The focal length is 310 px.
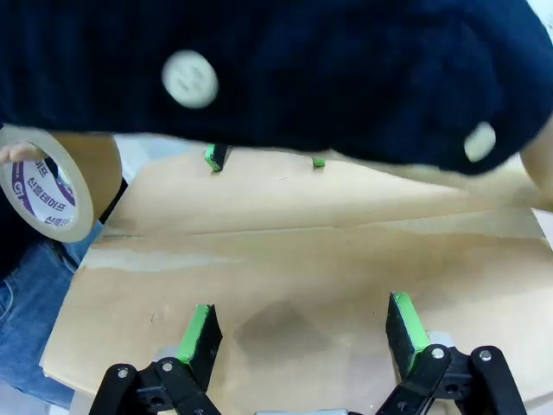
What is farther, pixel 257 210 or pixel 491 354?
pixel 257 210

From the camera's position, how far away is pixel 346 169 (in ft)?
1.37

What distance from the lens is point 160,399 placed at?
0.310 ft

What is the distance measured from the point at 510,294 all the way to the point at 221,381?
0.29 metres

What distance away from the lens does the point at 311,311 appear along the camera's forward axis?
0.27m

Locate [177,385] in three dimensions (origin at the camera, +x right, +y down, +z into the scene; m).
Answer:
(-0.031, 0.058, 0.093)

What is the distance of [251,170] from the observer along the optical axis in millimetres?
450

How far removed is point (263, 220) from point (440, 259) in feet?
0.67

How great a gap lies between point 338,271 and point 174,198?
250 millimetres

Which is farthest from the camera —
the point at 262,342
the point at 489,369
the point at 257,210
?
the point at 257,210

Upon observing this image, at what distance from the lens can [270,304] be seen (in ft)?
0.92

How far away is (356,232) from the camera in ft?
1.09

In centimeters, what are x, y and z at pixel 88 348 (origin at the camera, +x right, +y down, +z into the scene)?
(-18.5, 13.8, 26.4)

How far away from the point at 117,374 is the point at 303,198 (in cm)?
31.5

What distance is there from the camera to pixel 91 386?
0.23 m

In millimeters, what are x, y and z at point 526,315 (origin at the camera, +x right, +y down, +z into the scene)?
(251, 98, 221)

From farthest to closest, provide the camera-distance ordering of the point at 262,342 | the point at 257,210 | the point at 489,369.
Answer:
the point at 257,210 > the point at 262,342 > the point at 489,369

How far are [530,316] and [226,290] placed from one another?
31.0 cm

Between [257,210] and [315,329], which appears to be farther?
[257,210]

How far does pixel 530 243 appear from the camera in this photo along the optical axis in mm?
277

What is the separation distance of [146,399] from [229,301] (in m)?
0.20

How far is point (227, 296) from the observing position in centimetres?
29.5

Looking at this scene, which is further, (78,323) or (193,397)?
(78,323)
